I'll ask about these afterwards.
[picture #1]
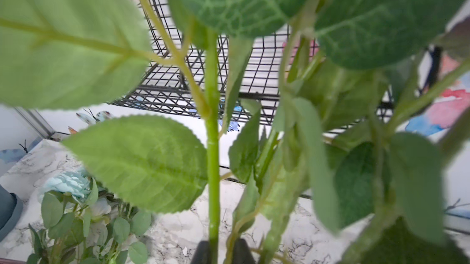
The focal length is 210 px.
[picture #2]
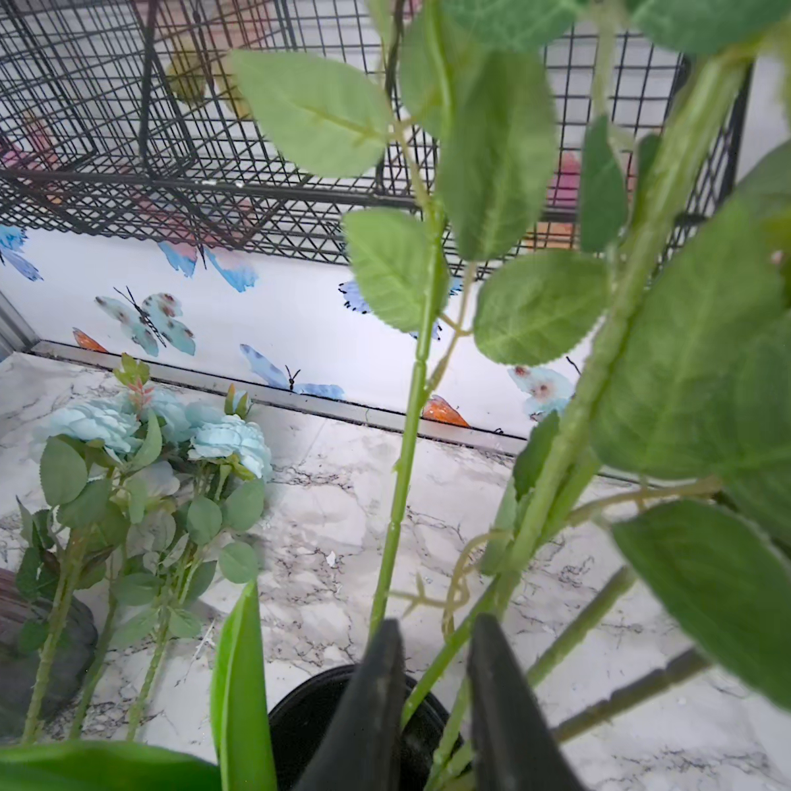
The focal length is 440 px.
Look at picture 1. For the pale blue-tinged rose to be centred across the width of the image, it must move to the right.
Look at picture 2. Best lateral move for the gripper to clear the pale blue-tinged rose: right.
